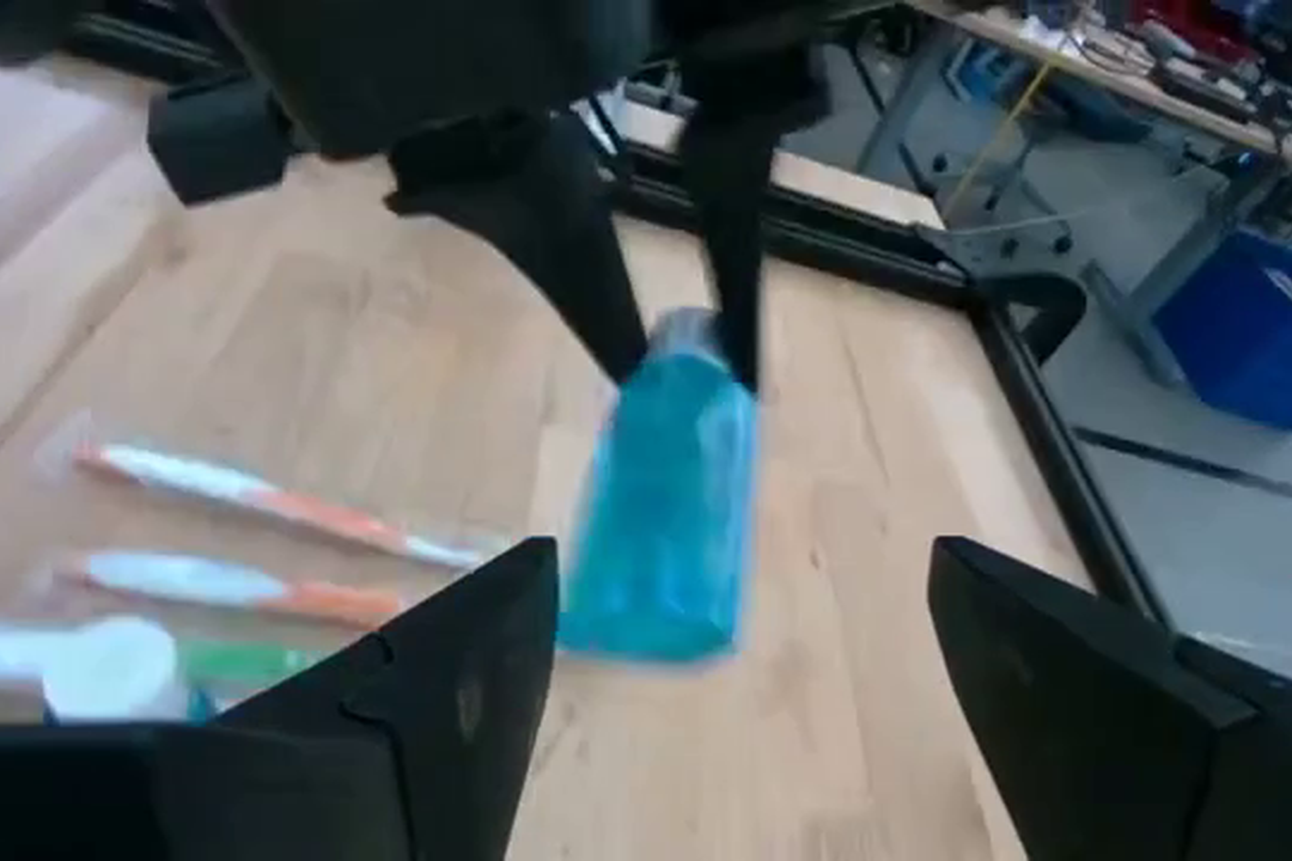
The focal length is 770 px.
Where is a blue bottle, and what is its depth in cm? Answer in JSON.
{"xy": [661, 541], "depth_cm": 14.1}
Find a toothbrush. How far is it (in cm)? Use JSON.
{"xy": [178, 474], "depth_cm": 27.7}
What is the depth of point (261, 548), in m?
0.28
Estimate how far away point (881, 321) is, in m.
0.53
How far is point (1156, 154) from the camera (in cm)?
376.9
